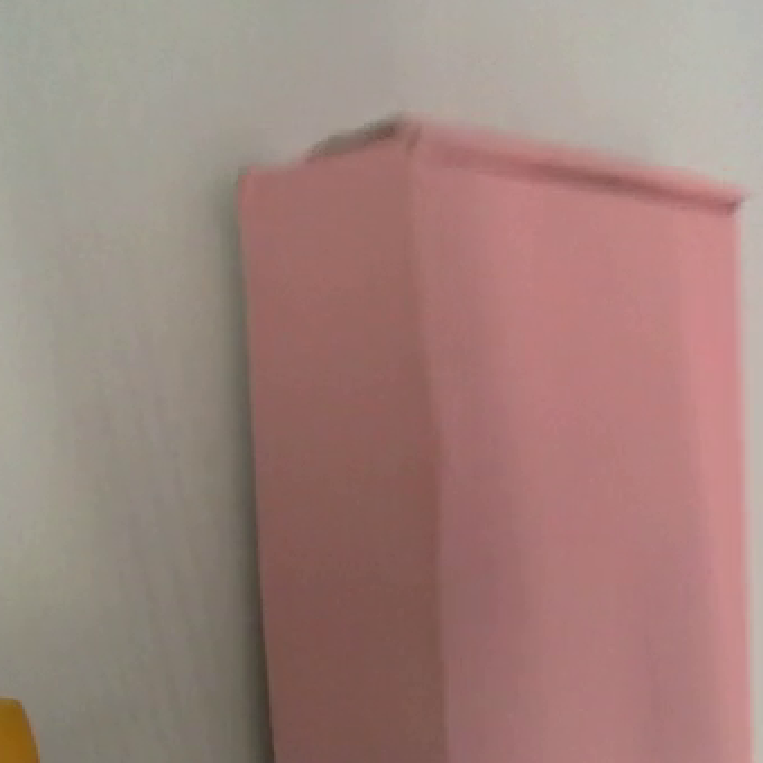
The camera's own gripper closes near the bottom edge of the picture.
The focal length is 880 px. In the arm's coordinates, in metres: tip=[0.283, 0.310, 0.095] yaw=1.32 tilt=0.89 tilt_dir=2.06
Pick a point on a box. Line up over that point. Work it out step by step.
Box: pixel (494, 342)
Spot straight below the gripper: (171, 639)
Gap right in the image ≈ 0.038 m
Gap up in the image ≈ 0.051 m
Image right, in the arm's axes = (cos(yaw), sin(yaw)) = (cos(1.32), sin(1.32)) = (0.248, 0.969)
Image up, in the arm's axes = (-sin(yaw), cos(yaw)) = (-0.969, 0.248)
Move = gap right × image right + gap up × image up = 0.038 × (0.248, 0.969) + 0.051 × (-0.969, 0.248) = (-0.040, 0.049) m
Goal = tip + move = (0.283, 0.310) + (-0.040, 0.049) = (0.243, 0.359) m
Distance to move = √((-0.040)² + 0.049²) = 0.063 m
Already lined up (within 0.02 m)? 0.063 ≥ 0.02, so no
